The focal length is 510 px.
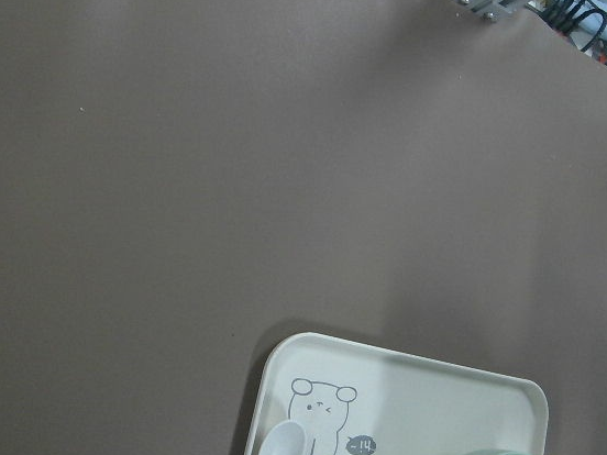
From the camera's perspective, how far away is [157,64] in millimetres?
356

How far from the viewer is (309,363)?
1.289 ft

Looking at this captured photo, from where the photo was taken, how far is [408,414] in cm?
43.4

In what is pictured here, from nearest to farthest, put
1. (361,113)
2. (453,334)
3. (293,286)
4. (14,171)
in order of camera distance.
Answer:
(14,171), (293,286), (361,113), (453,334)

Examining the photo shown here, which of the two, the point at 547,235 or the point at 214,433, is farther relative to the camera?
the point at 547,235

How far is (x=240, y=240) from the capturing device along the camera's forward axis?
0.376 m

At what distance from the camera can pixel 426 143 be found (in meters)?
0.464

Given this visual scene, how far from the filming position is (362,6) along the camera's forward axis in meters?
0.440

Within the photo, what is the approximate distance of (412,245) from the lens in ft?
1.475

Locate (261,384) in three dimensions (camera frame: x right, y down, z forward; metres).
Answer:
(-0.030, 0.112, 0.365)

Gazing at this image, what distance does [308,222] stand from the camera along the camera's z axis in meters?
0.403

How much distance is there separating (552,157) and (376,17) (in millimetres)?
247

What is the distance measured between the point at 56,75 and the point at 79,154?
0.052 m

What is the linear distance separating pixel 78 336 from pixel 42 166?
0.359ft

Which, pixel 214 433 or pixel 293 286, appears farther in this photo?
pixel 293 286

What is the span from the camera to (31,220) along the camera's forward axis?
0.314 m

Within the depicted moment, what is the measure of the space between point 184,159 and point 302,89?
0.115m

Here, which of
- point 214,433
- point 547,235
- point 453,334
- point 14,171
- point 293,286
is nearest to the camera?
point 14,171

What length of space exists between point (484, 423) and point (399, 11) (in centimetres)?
38.4

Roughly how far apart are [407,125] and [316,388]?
0.780 ft

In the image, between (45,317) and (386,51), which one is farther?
(386,51)

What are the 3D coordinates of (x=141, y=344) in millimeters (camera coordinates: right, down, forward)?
(-108, 78, 339)

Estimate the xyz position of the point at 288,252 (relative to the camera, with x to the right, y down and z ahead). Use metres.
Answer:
(-0.011, 0.019, 0.394)
